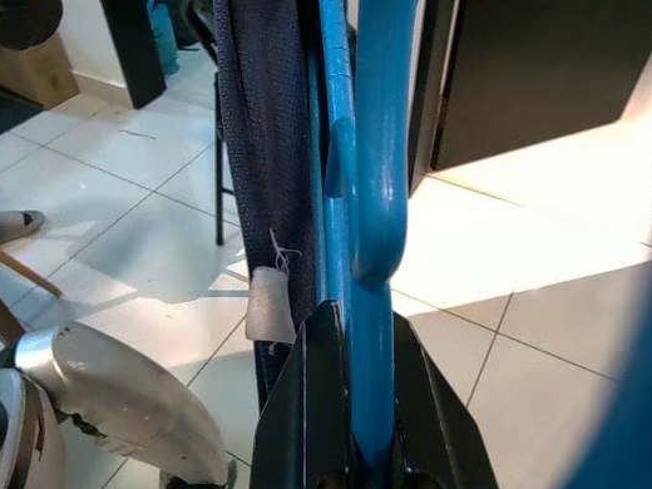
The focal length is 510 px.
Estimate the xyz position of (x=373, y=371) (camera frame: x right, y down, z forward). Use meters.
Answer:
(0.006, 0.017, 0.066)

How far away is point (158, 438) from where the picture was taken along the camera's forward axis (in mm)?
532

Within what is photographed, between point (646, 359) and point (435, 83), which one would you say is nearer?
point (646, 359)

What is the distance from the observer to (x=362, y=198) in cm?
5.9

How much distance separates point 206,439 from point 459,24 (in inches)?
39.44

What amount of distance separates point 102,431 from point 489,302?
888 mm

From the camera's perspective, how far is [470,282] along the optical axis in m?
1.191

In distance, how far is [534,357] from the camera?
1.067 m

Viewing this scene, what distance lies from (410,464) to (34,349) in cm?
46.6

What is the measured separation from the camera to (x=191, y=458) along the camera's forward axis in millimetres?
587

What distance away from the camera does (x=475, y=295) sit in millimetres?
1169

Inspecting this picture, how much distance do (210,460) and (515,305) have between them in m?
0.791

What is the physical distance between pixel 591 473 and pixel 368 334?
0.112 feet

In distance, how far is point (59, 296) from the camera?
1290 millimetres

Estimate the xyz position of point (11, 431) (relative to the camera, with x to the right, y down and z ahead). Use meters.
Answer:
(-0.216, 0.129, 0.337)

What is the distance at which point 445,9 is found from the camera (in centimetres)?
108.2

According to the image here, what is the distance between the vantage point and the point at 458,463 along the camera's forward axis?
67 mm

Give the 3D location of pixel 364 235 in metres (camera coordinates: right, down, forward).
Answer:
(0.004, -0.001, 0.059)

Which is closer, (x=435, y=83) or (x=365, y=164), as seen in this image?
(x=365, y=164)
